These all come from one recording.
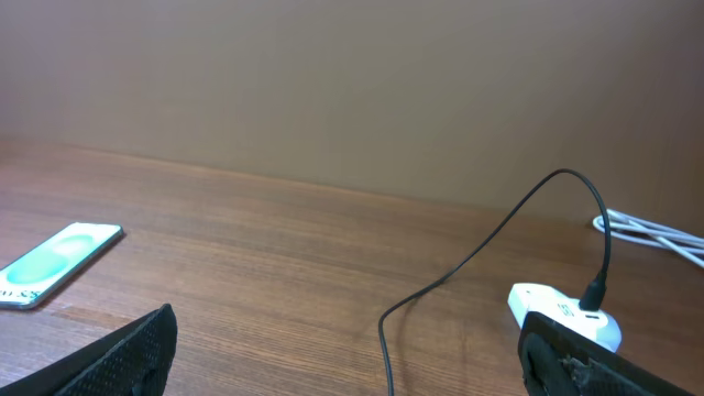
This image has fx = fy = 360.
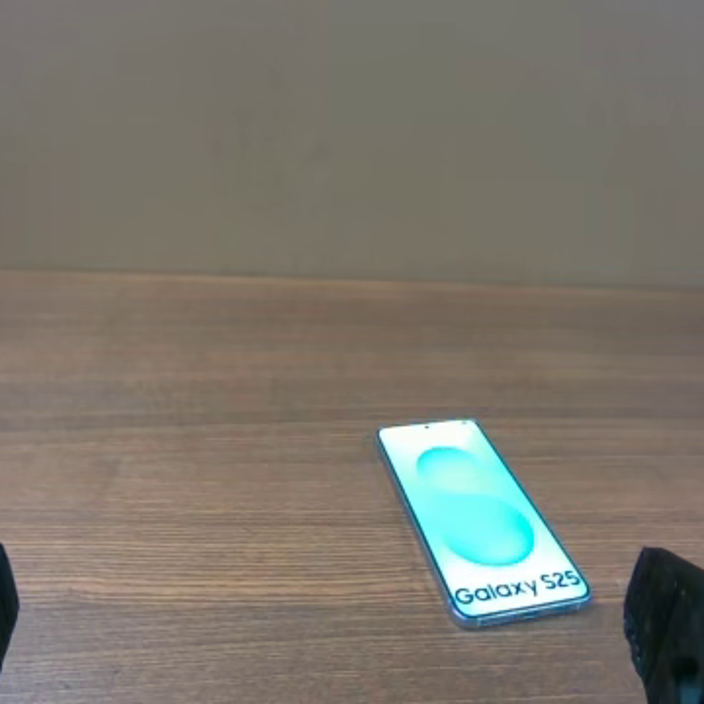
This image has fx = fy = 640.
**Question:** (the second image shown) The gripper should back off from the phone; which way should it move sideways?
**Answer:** left

